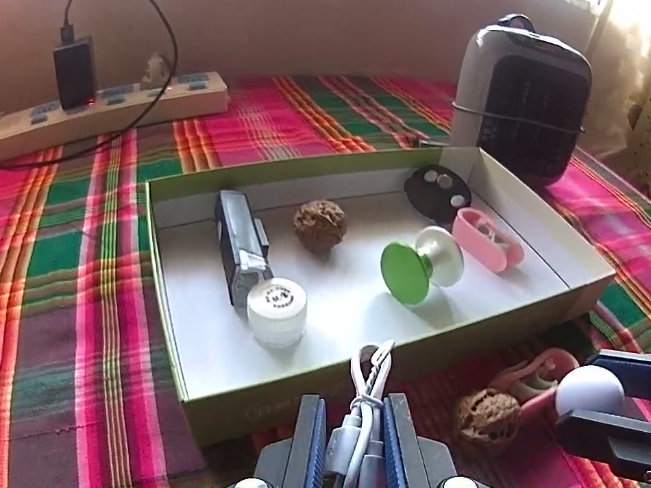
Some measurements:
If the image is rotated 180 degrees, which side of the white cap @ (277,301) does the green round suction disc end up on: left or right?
left

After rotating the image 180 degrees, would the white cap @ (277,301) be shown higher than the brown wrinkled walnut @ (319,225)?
yes

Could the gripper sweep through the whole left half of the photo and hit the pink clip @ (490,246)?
no

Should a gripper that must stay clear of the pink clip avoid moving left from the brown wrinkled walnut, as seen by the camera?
no

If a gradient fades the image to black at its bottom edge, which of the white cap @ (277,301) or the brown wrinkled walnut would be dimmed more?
the white cap

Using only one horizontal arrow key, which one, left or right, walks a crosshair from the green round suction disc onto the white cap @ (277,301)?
left

